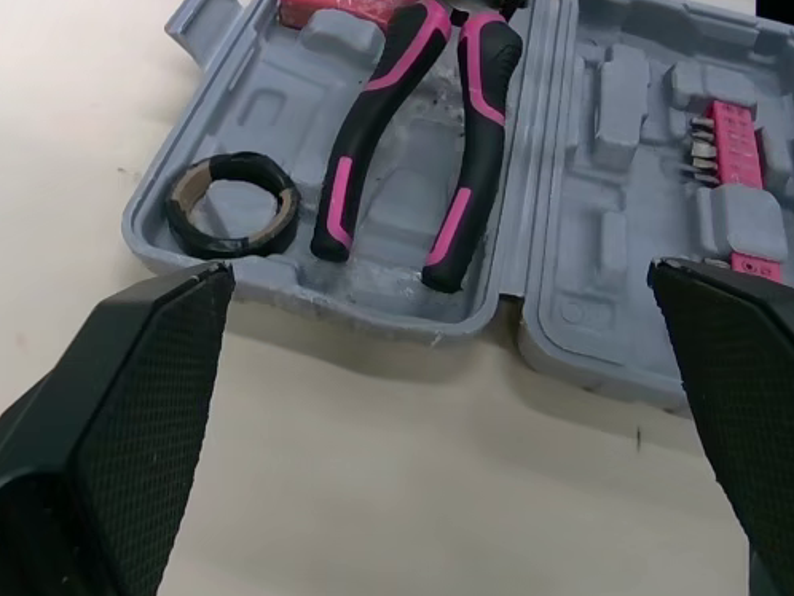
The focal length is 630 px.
Q: Estimate the camera's range to the black tape.
A: Approx. 0.214 m
Q: Give me the width of the black tape, please.
A: Approx. 0.042 m
Q: How long would a straight line from the black-and-pink-handled pliers seen at (420, 27) to the black tape seen at (249, 168) be?
A: Approx. 0.077 m
Q: please estimate depth for the black-and-pink-handled pliers seen at (420, 27)
A: Approx. 0.220 m
